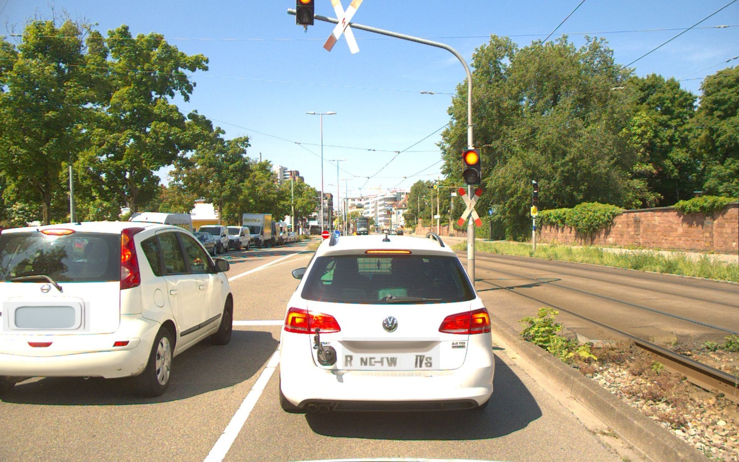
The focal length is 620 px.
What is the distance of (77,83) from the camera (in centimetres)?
2485

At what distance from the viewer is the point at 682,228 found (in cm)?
2858

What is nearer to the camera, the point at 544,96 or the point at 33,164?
the point at 33,164

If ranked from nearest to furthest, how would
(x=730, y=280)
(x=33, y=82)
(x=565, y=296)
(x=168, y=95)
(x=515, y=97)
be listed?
(x=565, y=296) → (x=730, y=280) → (x=33, y=82) → (x=168, y=95) → (x=515, y=97)

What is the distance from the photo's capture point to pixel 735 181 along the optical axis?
78.8 metres

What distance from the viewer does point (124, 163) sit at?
32727mm

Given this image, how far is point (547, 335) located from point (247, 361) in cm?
364

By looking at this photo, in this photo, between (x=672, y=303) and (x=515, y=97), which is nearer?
(x=672, y=303)

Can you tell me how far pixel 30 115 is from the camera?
2480cm

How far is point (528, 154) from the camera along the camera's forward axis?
50772mm

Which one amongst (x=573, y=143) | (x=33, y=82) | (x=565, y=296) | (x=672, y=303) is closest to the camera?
(x=672, y=303)

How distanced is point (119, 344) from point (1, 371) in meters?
0.98

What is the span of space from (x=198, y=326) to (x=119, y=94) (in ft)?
94.3

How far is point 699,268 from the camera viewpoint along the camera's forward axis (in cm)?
1640

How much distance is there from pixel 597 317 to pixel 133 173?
31.3m

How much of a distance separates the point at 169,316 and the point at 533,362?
4.09 m

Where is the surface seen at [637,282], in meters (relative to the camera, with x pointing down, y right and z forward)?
(1.28, 6.40, 15.20)

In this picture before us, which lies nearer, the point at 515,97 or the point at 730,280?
the point at 730,280

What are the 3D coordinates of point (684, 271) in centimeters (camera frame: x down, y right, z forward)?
(114, 840, 1692)

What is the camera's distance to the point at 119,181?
119 feet

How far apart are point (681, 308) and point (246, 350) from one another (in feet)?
23.2

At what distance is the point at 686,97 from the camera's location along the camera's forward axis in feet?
257

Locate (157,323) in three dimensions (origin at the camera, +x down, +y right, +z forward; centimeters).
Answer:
(81, -191, 545)
